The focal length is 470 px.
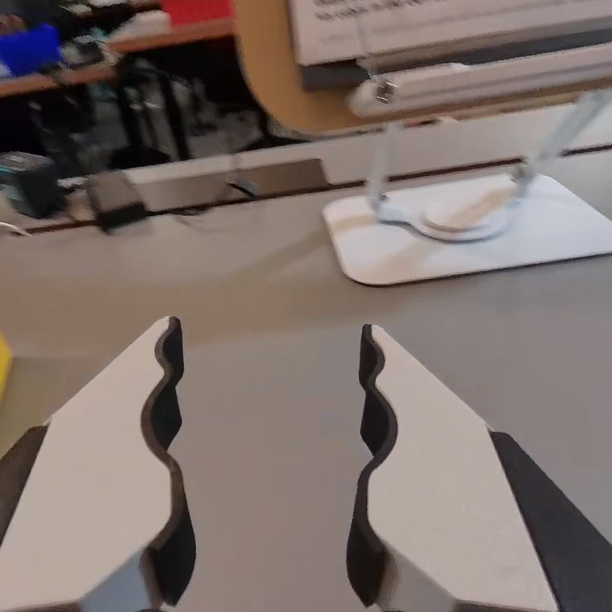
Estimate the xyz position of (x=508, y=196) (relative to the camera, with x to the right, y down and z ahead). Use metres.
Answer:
(0.186, -0.096, 0.471)

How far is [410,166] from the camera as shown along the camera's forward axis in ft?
1.906

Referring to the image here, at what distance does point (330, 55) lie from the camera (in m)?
0.292

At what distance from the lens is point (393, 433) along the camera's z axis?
0.299ft

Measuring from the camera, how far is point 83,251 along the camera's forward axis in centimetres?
49.0

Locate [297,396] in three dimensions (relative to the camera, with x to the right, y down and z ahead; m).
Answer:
(-0.007, 0.059, 0.291)

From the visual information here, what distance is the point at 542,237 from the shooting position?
414 mm

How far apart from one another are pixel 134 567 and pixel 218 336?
0.293m

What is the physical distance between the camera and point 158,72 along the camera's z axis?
1.741 metres

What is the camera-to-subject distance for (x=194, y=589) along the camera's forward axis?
0.193m

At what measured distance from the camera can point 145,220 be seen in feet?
1.775

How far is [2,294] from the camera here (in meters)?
0.433

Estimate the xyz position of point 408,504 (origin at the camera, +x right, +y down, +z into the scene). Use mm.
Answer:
(16, 33, 74)
